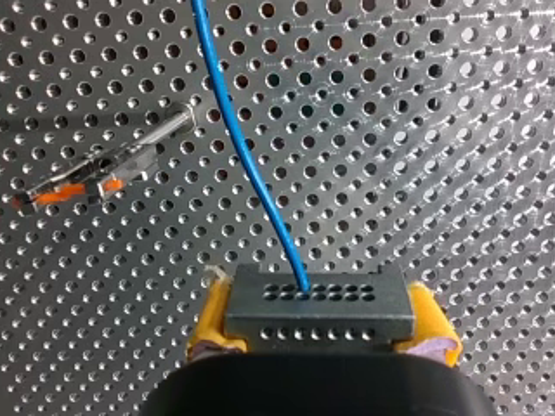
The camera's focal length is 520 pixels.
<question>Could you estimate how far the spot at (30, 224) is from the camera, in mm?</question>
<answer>380</answer>
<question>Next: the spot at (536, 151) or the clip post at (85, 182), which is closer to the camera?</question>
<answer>clip post at (85, 182)</answer>
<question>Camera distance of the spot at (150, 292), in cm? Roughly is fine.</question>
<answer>39</answer>
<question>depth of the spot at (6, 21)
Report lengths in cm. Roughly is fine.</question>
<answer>33</answer>
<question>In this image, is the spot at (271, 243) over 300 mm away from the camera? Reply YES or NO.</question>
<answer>YES.</answer>
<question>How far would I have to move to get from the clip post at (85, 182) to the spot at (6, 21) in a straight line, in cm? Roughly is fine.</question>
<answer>20</answer>
